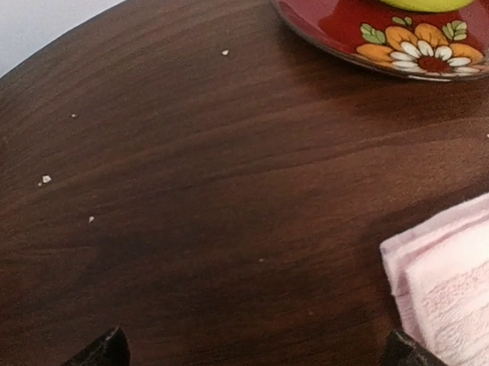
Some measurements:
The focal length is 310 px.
> gripper to the plate @ <466, 43> move?? left right up down fwd back
Give it in mm. Return JSON. Use signs: + is left and up and forward.
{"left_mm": -121, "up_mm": 111, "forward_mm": 95}
> How far does the pink towel @ <462, 268> sit to either side of the jaws in mm? Return JSON. Count left as positive.
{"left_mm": -74}
> Along the tool's pointing axis, how far past the tip is the pink towel @ <462, 268> in mm? Return JSON.
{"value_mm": 10}
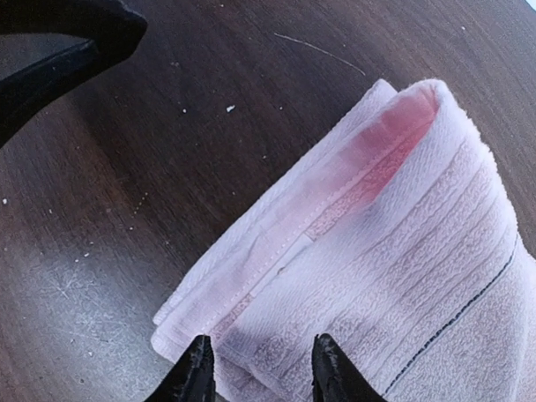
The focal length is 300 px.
> gripper to the towel @ <383, 245> move?? left right up down fwd back
Give it in mm. Return JSON. Count left and up and forward as positive.
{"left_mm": -41, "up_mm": 31, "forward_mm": 17}
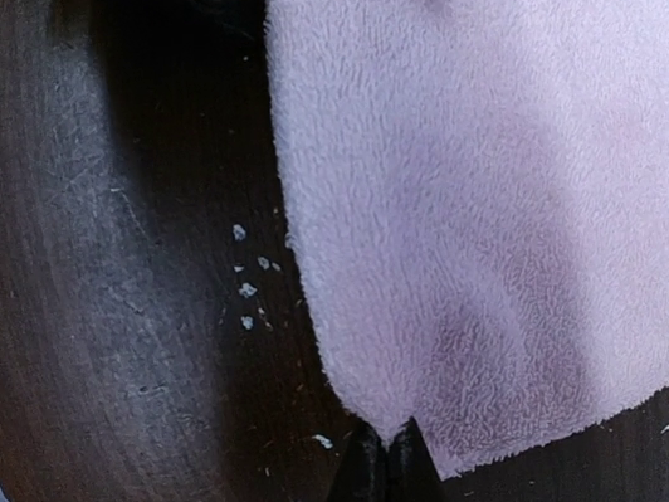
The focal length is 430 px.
> gripper to the pink towel @ <527, 147> move?? left right up down fwd back
Give it in mm. Return JSON. Count left and up and forward as positive.
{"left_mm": -40, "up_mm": 55, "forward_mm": 51}
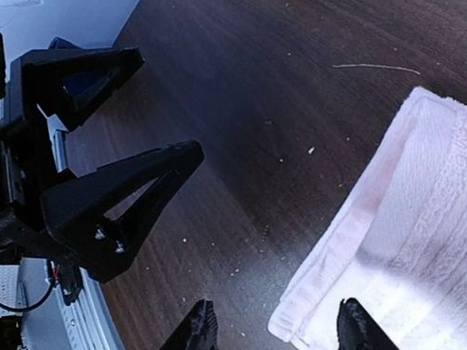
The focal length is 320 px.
> gripper to the towel @ <458, 306> move?? left right up down fwd back
Give it in mm. Return JSON. Use signs: + is left and up and forward.
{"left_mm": -76, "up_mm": -17, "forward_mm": 7}
